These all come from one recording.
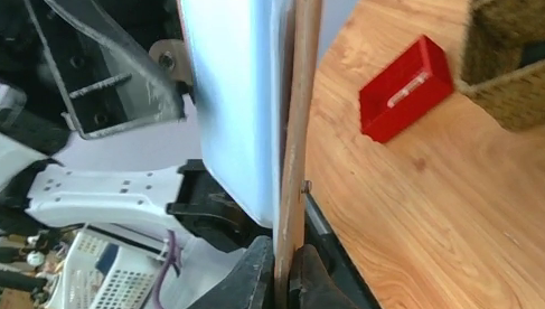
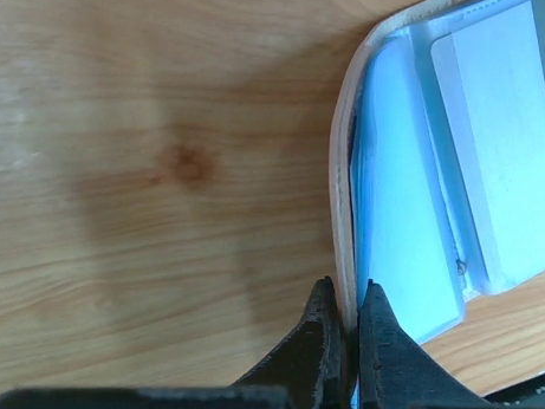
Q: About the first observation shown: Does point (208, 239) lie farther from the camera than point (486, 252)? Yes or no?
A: yes
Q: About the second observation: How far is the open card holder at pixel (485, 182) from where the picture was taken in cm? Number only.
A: 15.0
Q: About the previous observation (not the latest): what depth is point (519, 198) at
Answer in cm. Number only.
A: 33.7
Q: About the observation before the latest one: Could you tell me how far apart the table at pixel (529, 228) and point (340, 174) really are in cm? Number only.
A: 25.9
